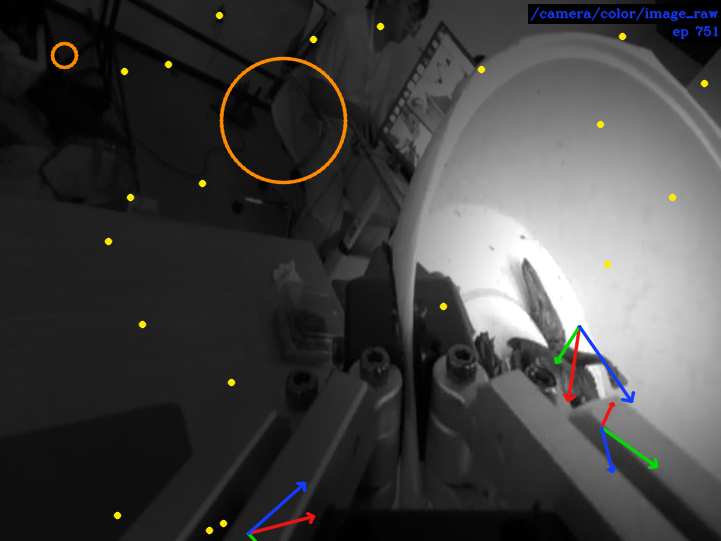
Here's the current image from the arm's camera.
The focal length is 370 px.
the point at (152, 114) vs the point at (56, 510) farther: The point at (152, 114)
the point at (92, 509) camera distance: 0.36 m
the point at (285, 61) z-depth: 2.00 m
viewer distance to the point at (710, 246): 0.20 m
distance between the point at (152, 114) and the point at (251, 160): 0.66 m
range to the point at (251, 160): 2.66 m
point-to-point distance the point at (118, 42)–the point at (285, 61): 1.30 m
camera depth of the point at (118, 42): 2.40 m
